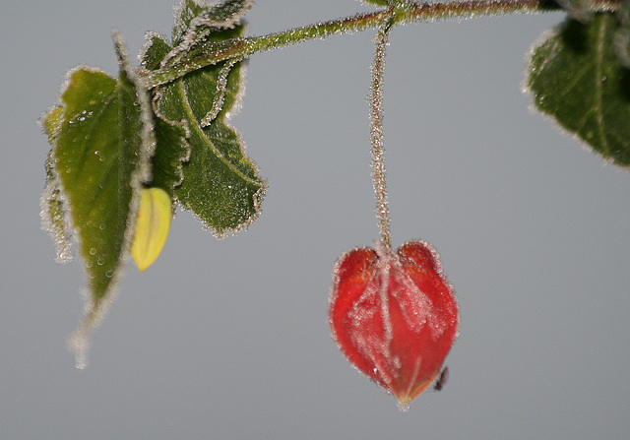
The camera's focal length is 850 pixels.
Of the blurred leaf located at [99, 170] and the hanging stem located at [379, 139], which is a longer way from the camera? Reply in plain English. That would be the hanging stem.
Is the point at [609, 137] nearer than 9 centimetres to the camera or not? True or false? False
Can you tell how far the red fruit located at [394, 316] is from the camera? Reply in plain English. It's about 14.5 centimetres away.
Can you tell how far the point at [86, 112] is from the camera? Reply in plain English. That's 13.3 centimetres.
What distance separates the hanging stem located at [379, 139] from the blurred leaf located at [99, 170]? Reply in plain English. Looks like 4.8 centimetres.
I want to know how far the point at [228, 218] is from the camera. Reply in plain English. The depth is 16.7 centimetres.
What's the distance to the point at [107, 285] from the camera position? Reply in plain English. The depth is 11.5 centimetres.
